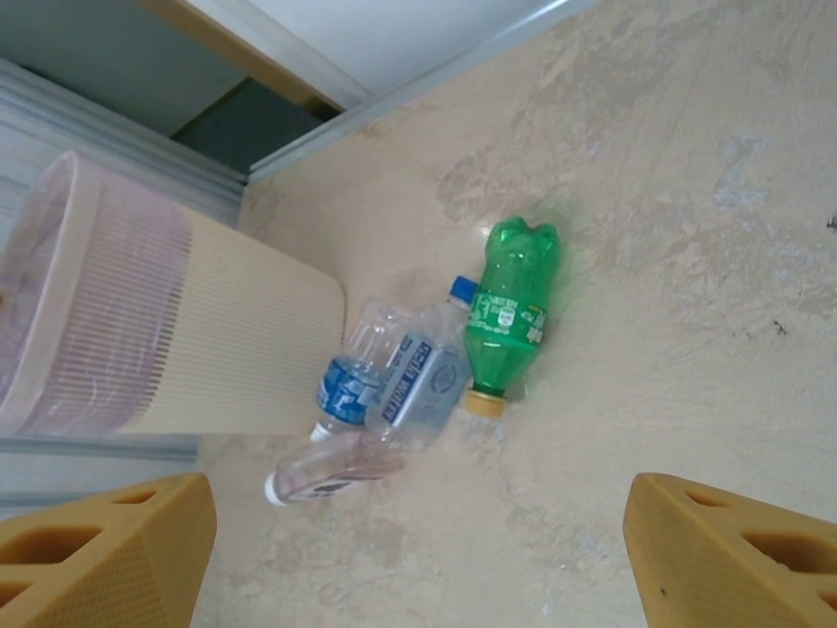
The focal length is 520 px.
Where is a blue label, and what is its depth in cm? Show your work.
Pixel: (344, 395)
Opposite edges: (335, 416), (356, 375)
Apparent span = √((356 − 335)² + (416 − 375)²) = 46 px
Actual span ≈ 4.5 cm
Depth = focal length × actual span / apparent span = 520 × 4.5 / 46 = 50.9 cm
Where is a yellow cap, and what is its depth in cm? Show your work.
Pixel: (489, 406)
Opposite edges: (465, 400), (502, 409)
Apparent span = √((502 − 465)² + (409 − 400)²) = 38 px
Actual span ≈ 2.9 cm
Depth = focal length × actual span / apparent span = 520 × 2.9 / 38 = 39.7 cm
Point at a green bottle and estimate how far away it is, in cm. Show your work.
Pixel: (504, 332)
Opposite edges: (484, 415), (529, 228)
Apparent span = √((529 − 484)² + (415 − 228)²) = 192 px
Actual span ≈ 15.1 cm
Depth = focal length × actual span / apparent span = 520 × 15.1 / 192 = 40.9 cm
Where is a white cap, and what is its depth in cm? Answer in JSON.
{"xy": [271, 496], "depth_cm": 54.3}
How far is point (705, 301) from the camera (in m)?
0.353
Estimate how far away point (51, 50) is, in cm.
278.0
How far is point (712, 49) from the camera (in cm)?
39.4
